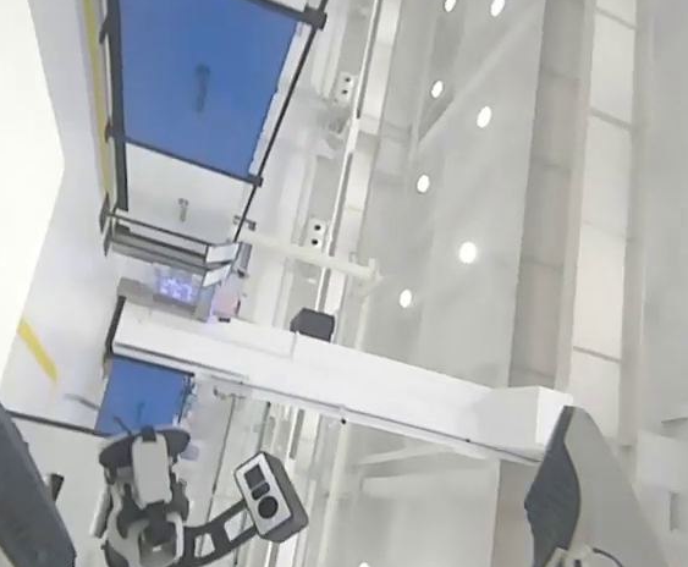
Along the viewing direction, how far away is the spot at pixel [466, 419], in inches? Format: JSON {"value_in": 178.5}
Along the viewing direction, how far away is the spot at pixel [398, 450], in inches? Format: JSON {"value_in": 204.8}
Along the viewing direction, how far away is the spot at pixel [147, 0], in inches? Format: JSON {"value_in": 103.6}
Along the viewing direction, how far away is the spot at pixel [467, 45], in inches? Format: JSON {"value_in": 243.3}
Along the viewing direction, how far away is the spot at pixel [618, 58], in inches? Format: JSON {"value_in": 190.1}
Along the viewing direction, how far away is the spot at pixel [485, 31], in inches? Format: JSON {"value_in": 241.3}
